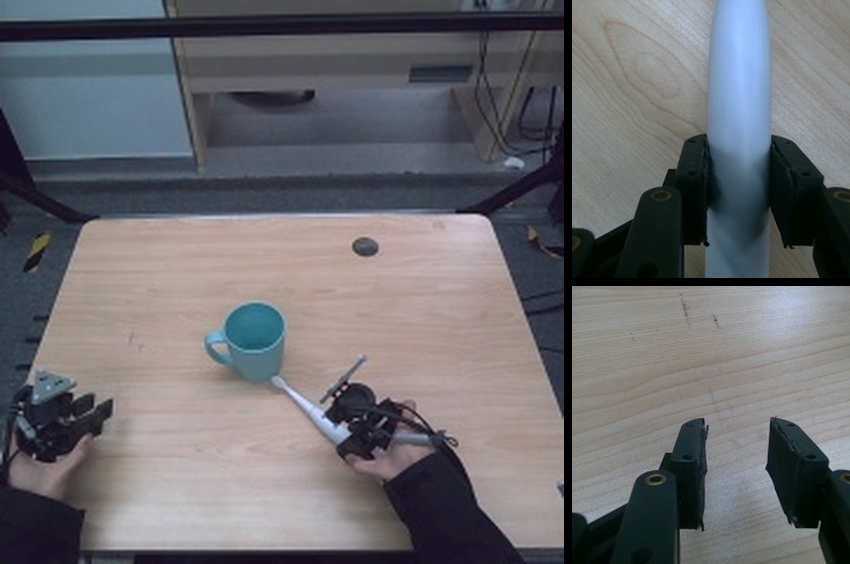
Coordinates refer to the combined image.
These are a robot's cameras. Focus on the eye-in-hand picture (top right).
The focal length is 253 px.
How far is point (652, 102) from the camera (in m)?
0.11
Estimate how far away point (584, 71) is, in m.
0.11
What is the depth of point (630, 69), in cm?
11.1
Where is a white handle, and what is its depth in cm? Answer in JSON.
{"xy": [739, 116], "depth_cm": 8.2}
